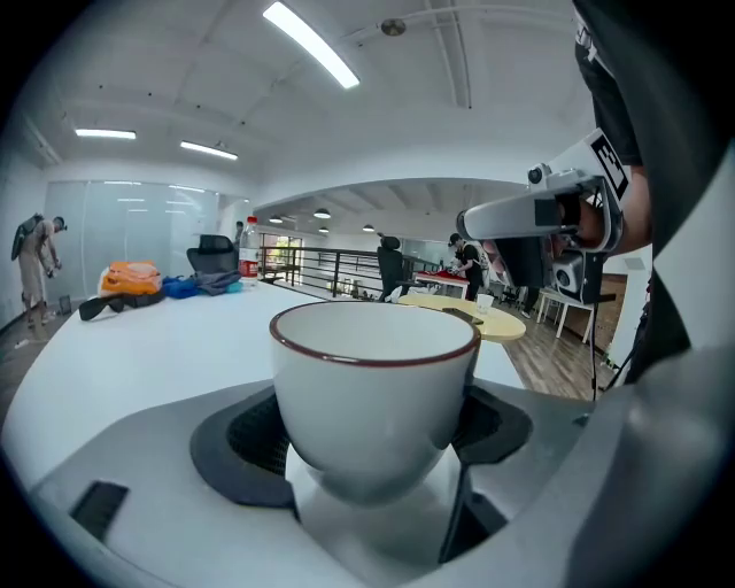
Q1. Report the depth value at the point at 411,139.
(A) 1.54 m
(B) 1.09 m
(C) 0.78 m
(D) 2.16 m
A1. D

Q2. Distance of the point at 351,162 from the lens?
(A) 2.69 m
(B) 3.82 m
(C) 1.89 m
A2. A

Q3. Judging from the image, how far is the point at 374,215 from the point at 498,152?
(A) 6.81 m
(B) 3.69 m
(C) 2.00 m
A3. B

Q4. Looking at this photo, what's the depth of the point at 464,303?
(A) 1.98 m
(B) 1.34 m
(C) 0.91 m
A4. C

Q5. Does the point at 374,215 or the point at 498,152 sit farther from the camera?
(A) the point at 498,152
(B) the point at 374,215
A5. B

